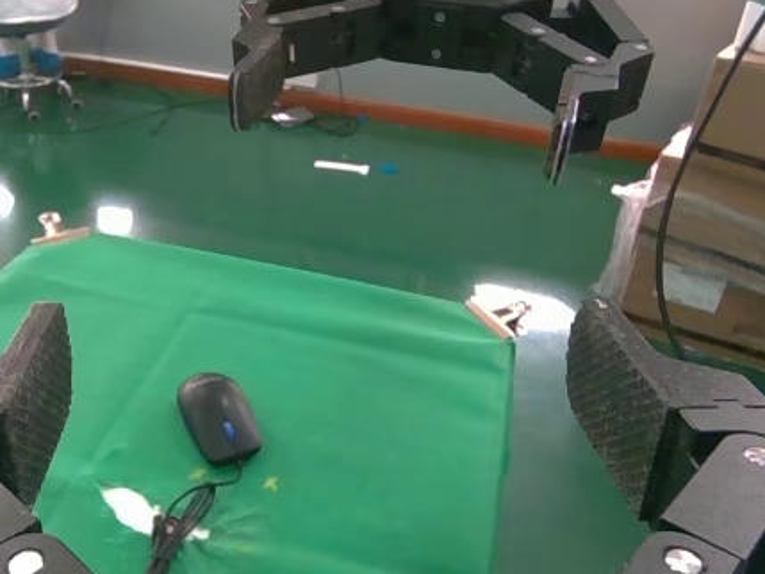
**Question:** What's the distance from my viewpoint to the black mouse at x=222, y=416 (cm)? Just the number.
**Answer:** 67.0

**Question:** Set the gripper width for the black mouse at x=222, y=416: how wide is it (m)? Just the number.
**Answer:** 0.057

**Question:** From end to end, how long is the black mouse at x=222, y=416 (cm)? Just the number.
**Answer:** 8.4

